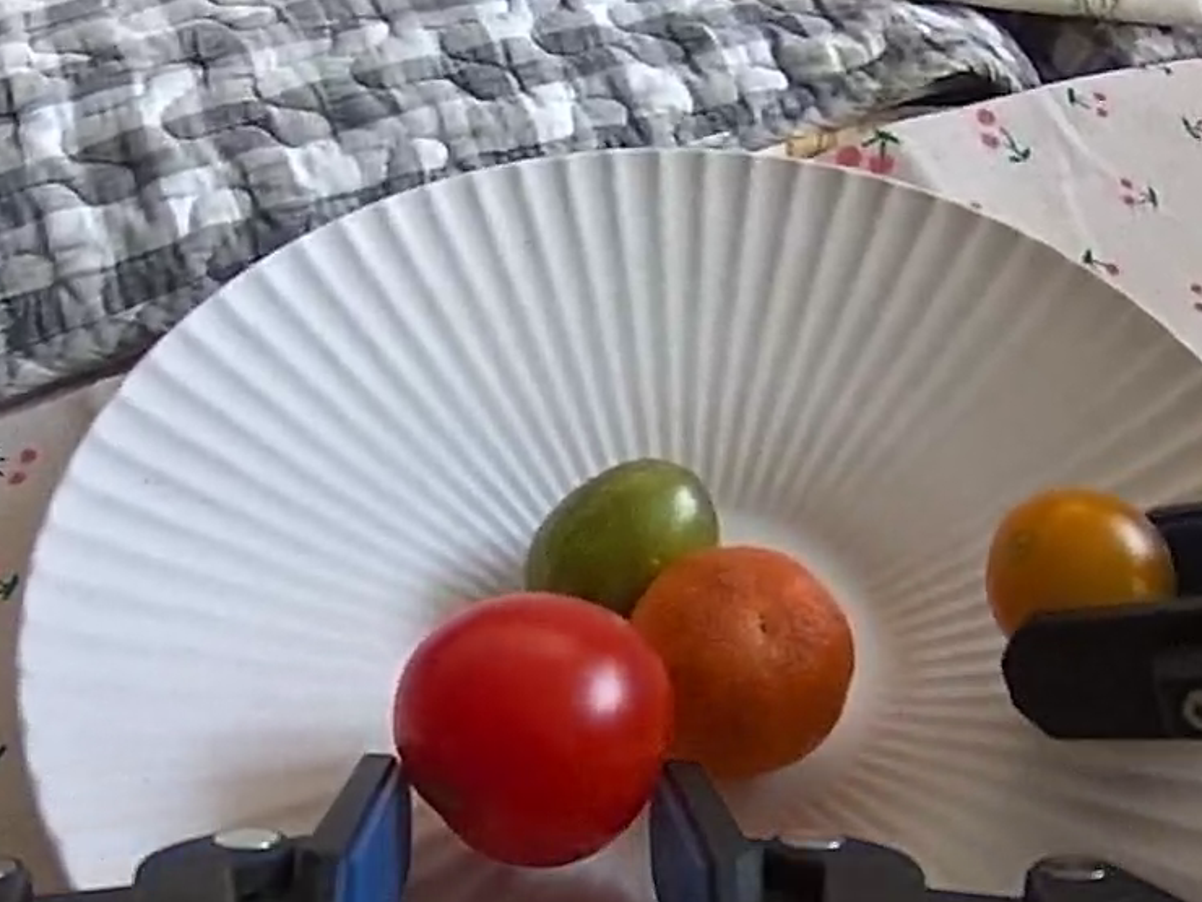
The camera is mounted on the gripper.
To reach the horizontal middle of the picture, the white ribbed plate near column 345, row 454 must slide right.
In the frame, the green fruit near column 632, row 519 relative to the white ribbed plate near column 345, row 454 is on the right.
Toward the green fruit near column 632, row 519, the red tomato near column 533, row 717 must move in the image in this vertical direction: up.
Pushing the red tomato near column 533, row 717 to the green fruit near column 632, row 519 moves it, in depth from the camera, farther
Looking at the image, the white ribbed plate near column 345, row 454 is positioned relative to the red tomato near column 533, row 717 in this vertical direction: up.
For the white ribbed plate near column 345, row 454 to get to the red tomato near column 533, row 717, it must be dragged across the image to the right.
